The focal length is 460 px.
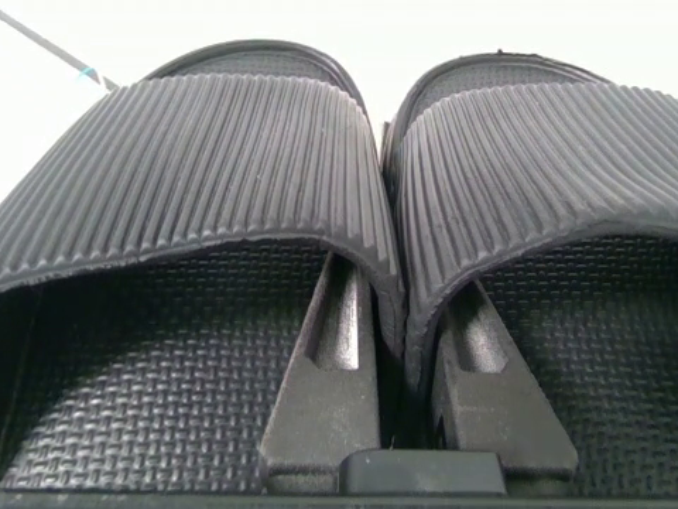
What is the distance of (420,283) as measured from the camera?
71 millimetres

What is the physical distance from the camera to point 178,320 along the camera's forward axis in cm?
10.1

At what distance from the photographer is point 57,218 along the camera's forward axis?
7.1cm

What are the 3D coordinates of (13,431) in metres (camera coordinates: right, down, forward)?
(-0.063, 0.034, 0.093)

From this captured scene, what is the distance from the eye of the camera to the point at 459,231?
2.84 inches

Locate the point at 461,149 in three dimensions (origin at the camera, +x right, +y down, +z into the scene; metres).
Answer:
(0.023, -0.020, 0.088)

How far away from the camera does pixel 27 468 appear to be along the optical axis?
0.089 m

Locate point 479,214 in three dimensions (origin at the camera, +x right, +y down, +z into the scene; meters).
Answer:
(0.022, -0.006, 0.072)

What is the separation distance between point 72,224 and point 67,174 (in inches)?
0.52

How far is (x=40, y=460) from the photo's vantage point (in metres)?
0.089

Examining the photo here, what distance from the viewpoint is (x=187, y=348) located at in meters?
0.098

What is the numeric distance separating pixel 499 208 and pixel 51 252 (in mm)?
65

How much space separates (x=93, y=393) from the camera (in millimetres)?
95

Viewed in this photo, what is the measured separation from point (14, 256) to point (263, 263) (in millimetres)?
51

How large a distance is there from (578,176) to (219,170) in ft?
0.186

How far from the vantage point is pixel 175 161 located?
78 millimetres

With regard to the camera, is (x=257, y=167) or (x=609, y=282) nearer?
(x=257, y=167)

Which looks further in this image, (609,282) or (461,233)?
(609,282)

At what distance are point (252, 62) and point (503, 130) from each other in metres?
0.086
